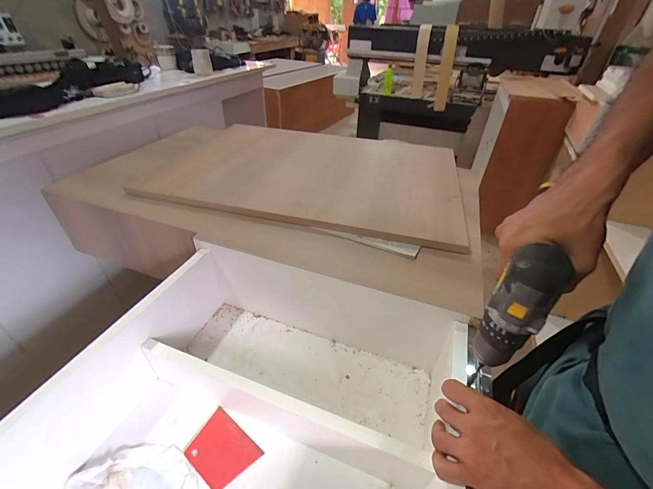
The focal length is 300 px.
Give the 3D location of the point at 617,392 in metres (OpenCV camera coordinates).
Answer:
(0.252, 0.128, 0.264)

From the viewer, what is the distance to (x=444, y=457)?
0.34 meters

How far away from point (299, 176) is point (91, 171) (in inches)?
21.14

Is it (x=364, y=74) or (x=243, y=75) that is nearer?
(x=243, y=75)

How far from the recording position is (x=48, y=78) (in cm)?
189.7

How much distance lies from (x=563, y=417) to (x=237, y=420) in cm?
46.7

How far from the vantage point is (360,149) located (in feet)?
3.20

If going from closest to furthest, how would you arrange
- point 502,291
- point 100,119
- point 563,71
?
1. point 502,291
2. point 100,119
3. point 563,71

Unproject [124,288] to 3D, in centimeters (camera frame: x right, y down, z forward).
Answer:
(-73.4, 15.8, 110.3)

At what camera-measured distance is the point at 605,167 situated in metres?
0.29

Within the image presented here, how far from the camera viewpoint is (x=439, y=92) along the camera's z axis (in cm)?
223.1

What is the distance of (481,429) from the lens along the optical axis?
1.039 ft

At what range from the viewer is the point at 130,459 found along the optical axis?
1.530ft

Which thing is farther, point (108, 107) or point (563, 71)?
point (563, 71)

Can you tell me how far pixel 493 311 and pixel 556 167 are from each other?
1.56 meters

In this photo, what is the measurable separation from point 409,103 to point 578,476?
2.49m

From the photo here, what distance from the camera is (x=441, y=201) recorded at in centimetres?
73.2

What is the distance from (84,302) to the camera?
1.01 metres

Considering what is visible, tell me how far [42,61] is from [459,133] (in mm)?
2744

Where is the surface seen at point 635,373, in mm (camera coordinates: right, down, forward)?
(248, 103, 244)

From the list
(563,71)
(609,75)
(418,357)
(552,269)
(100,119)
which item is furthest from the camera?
(563,71)

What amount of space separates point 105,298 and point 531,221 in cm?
125.3

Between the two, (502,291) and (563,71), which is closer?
(502,291)
